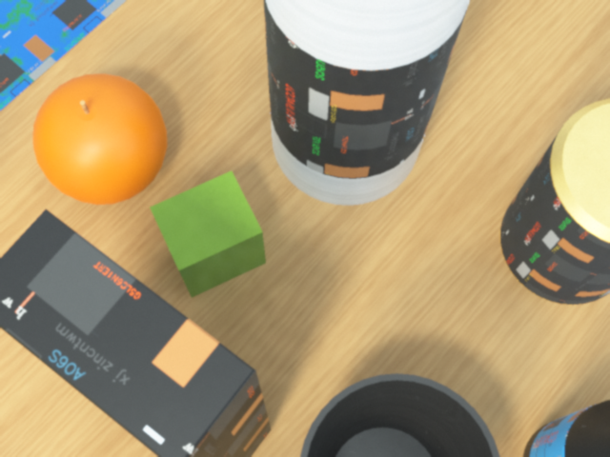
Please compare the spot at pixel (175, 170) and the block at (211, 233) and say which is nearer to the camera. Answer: the block at (211, 233)
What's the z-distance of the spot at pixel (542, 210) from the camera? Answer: 40.2 cm
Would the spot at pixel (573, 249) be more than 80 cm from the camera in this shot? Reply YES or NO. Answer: NO
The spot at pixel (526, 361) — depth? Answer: 46.2 cm
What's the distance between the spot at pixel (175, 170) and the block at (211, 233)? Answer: 8.3 cm
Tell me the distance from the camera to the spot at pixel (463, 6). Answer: 33.5 cm
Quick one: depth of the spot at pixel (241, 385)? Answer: 27.0 cm
